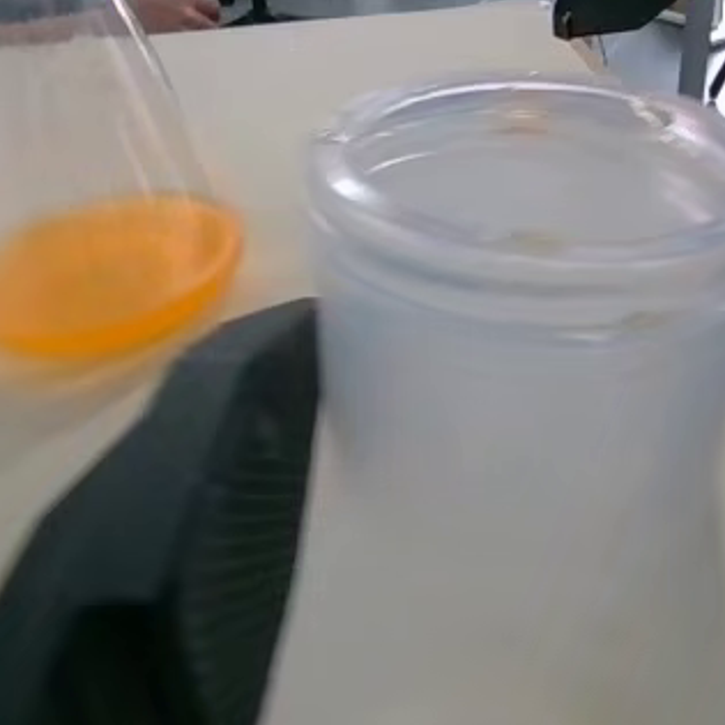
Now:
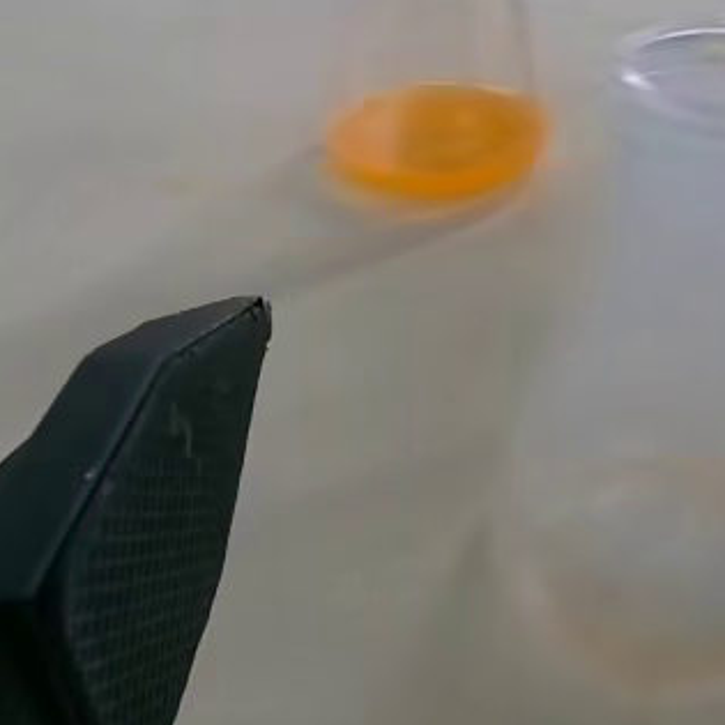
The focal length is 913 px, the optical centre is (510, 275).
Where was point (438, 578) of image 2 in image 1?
out of view
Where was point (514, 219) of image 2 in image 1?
hidden
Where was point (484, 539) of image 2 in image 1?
out of view
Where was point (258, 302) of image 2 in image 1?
on the gripper
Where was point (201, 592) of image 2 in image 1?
on the gripper
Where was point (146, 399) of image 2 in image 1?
on the gripper
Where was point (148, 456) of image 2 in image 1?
on the gripper
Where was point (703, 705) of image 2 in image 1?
out of view
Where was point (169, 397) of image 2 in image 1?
on the gripper
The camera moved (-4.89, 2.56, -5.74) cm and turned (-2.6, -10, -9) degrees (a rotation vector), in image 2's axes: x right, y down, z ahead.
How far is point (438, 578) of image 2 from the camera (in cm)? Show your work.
Match in image 1: out of view, so can't triangulate
Depth by eye ≈ 21.6 cm
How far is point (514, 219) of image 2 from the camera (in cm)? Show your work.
Match in image 1: hidden, so can't triangulate
Depth by eye ≈ 35.2 cm
